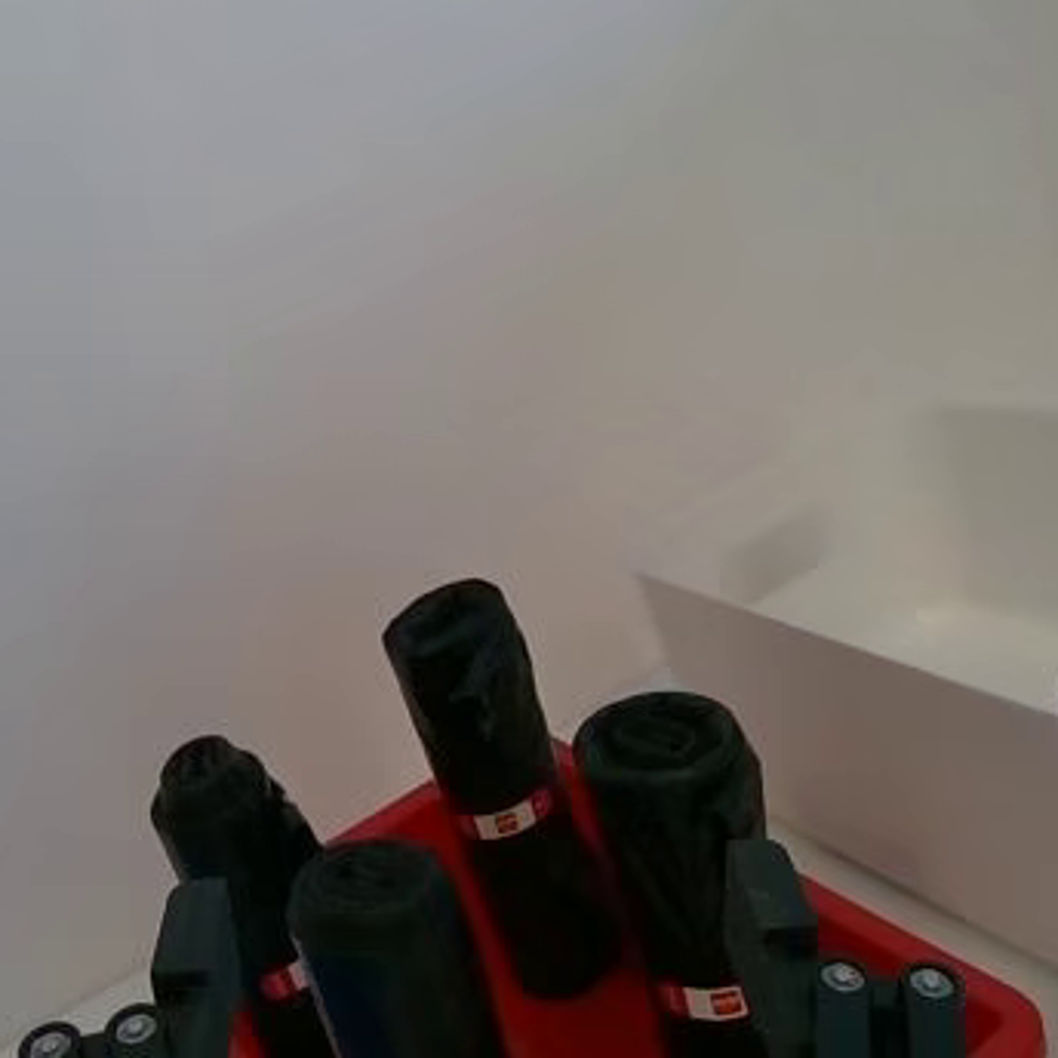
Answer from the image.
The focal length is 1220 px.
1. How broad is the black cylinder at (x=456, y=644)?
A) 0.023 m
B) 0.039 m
B)
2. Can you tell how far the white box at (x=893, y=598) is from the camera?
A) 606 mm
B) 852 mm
A)
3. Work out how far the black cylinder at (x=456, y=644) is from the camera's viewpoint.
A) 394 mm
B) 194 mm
A)
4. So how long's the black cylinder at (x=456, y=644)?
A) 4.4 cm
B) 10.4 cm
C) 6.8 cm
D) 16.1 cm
D)
